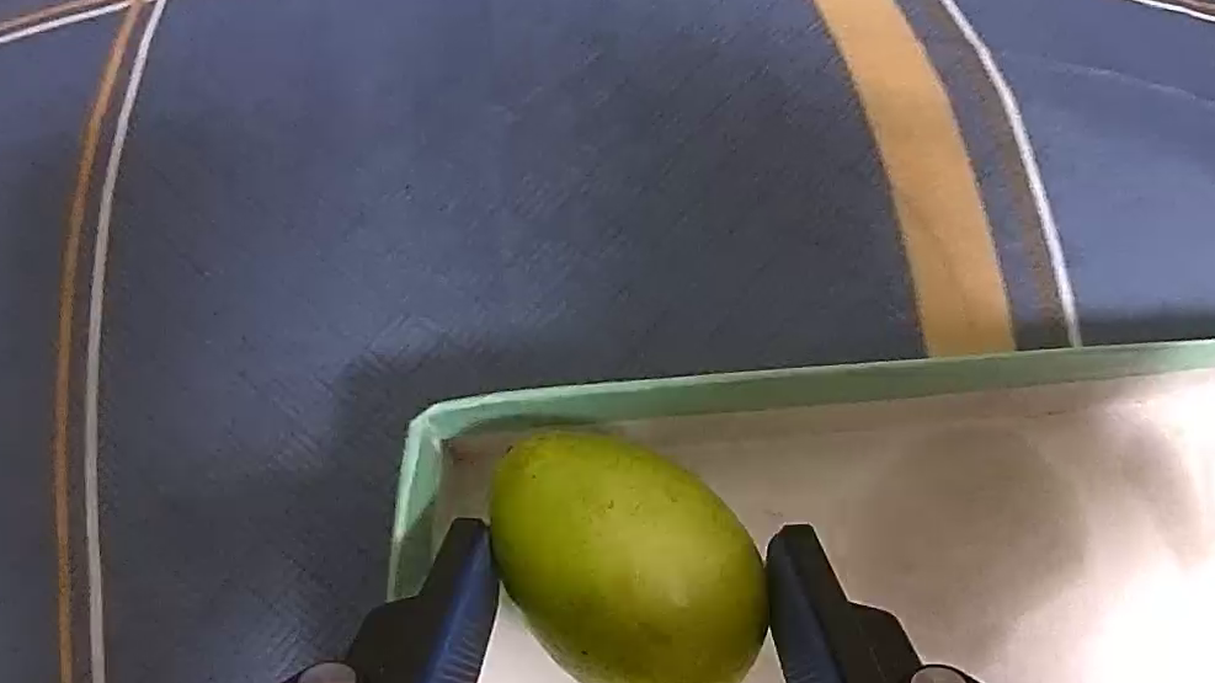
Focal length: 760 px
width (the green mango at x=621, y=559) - 4.8 centimeters.
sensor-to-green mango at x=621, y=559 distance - 10.1 centimeters.
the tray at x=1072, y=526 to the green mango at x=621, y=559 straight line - 11.5 centimeters.
